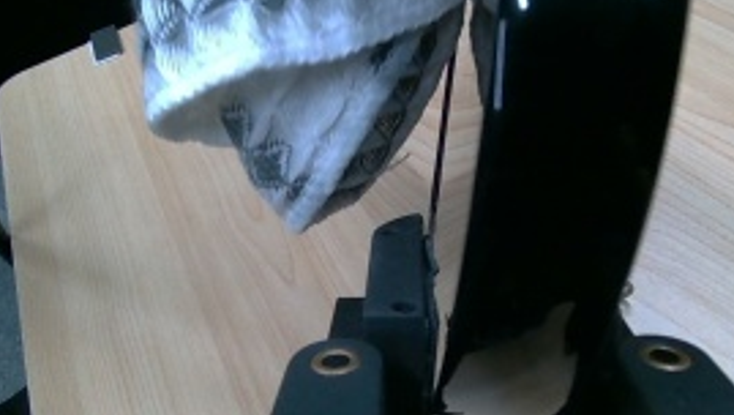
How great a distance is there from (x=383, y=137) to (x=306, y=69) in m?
0.02

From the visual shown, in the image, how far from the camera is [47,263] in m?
0.33

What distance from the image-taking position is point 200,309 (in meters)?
0.28

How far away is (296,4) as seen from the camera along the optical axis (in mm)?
91

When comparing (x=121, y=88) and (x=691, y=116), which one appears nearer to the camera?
(x=691, y=116)

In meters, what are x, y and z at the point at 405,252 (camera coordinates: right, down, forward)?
(0.006, 0.007, 0.092)

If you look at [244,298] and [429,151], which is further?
[429,151]

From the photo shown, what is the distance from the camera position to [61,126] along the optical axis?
1.358ft

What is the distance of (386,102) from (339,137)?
10 mm

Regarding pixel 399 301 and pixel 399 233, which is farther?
pixel 399 233

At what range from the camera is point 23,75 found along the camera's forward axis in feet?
1.55

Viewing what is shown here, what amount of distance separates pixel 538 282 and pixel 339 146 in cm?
5.8

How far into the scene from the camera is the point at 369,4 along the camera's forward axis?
0.09 m

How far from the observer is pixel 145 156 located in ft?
1.22

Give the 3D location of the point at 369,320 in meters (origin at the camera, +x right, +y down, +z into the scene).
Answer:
(0.000, 0.015, 0.077)

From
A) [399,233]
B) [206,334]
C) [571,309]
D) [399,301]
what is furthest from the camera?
[206,334]

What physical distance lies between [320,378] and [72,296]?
0.921ft

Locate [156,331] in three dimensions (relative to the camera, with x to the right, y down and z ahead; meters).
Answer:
(-0.097, 0.058, 0.282)

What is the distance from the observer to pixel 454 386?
6.5cm

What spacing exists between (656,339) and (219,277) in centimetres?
24.7

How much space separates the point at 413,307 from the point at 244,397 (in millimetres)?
191

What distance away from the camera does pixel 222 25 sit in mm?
96

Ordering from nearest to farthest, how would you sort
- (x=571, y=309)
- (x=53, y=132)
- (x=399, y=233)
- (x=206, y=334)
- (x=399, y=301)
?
(x=571, y=309) < (x=399, y=301) < (x=399, y=233) < (x=206, y=334) < (x=53, y=132)
